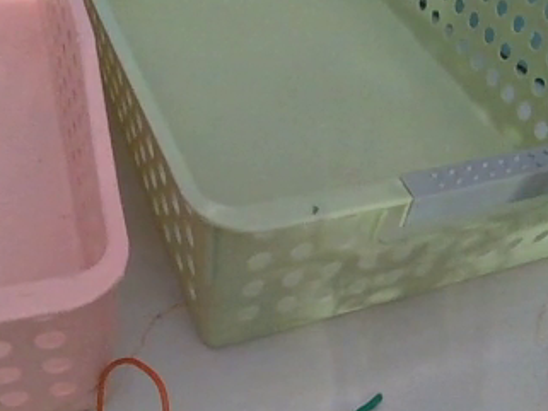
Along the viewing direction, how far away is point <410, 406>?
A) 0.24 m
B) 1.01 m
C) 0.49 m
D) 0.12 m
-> A
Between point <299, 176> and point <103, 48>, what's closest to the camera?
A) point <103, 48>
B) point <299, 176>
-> A
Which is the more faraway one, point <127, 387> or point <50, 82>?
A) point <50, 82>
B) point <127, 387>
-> A
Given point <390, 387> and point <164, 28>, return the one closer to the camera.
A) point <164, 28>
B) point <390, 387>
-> B
